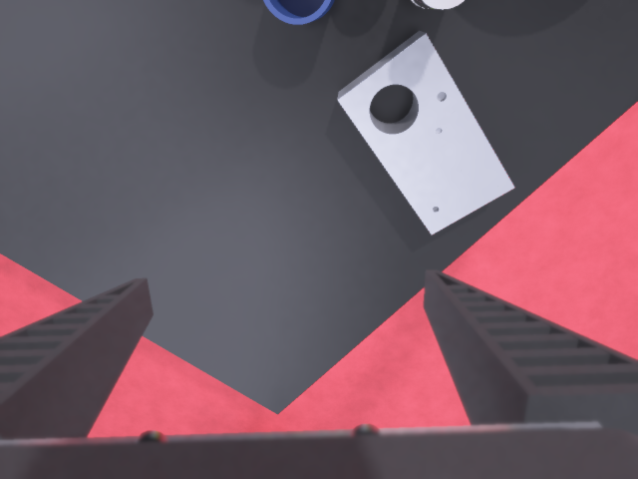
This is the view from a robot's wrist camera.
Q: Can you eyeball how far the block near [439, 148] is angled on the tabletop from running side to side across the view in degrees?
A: About 53°.
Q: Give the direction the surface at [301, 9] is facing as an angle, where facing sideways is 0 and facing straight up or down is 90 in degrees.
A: About 90°.
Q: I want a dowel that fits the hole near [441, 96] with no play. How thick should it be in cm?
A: About 0.9 cm.
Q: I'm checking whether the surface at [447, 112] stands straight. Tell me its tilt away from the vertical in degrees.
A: About 90°.
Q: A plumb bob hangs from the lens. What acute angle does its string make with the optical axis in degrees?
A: About 29°.
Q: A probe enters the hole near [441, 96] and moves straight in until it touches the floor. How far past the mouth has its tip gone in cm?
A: About 0.7 cm.
